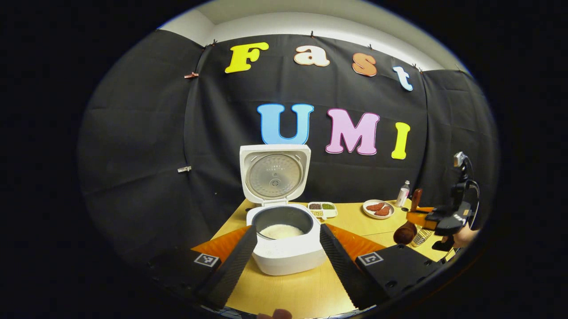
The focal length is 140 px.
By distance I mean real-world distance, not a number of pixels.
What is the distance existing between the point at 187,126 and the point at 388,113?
1.319m

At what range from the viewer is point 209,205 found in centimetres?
88.9

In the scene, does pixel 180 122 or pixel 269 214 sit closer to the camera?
pixel 269 214

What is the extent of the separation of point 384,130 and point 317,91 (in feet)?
1.661

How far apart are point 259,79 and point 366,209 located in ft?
3.489

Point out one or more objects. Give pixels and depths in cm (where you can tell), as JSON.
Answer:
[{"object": "wire chopstick holder", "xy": [419, 236]}, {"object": "inner pot", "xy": [281, 231], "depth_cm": 49.0}, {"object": "wooden table", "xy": [293, 293]}]

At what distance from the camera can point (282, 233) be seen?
0.475 m

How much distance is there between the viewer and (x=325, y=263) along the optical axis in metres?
0.339

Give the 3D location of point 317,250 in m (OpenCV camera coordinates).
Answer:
(0.074, 0.231, 0.261)

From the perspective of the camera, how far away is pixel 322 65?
2.179 ft

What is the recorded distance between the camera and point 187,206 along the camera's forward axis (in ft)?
2.504

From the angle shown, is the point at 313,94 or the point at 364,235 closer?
the point at 364,235

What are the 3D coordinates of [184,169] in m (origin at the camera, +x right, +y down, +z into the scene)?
(-0.648, 0.047, 0.752)

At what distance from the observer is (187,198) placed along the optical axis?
78.5 centimetres

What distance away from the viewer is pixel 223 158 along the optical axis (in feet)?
2.766

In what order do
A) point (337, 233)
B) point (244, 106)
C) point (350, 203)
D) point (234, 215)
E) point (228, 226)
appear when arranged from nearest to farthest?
point (337, 233)
point (228, 226)
point (234, 215)
point (244, 106)
point (350, 203)

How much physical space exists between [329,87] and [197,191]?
3.816ft

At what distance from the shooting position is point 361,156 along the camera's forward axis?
78.2 centimetres
